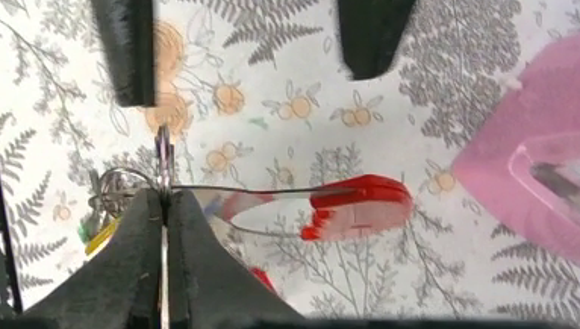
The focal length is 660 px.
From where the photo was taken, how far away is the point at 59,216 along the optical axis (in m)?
0.40

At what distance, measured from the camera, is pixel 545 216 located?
0.36m

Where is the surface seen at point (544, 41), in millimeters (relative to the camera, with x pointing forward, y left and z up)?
(412, -146, 73)

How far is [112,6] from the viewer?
4.00 inches

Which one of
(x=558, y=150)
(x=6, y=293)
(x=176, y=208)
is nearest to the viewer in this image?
(x=176, y=208)

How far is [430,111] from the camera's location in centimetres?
40.9

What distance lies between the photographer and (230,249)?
1.321ft

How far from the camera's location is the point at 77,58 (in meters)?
0.40

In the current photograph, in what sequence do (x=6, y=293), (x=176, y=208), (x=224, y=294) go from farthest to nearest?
1. (x=6, y=293)
2. (x=176, y=208)
3. (x=224, y=294)

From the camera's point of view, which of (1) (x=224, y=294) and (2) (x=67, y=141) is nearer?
(1) (x=224, y=294)

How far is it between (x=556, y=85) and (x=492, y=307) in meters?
0.13

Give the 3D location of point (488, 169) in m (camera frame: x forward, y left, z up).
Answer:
(0.370, -0.102, -0.002)

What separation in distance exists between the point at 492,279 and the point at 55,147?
0.899ft

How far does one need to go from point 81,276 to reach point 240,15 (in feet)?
1.09

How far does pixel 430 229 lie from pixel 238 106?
0.13 meters

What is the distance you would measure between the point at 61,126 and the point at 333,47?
7.00 inches

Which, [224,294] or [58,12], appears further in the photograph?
[58,12]

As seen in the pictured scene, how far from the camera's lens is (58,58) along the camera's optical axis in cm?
40.1

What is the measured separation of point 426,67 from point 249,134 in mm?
113

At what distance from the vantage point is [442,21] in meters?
0.41

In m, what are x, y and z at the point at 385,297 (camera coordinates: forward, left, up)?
(0.407, -0.053, -0.078)

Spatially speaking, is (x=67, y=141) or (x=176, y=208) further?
(x=67, y=141)

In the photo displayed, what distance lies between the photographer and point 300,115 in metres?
0.41
